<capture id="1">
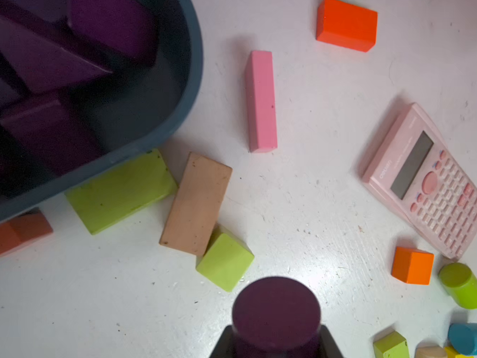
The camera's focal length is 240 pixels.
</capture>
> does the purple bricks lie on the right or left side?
Left.
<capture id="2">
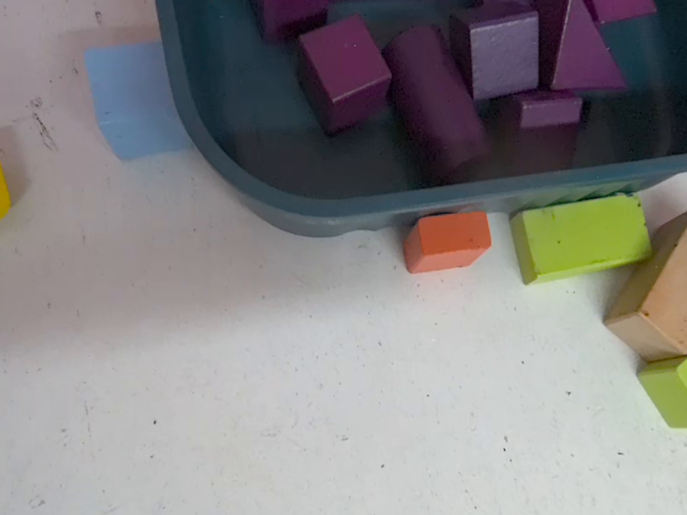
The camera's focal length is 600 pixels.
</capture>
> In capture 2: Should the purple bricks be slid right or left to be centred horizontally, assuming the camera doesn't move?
Left.
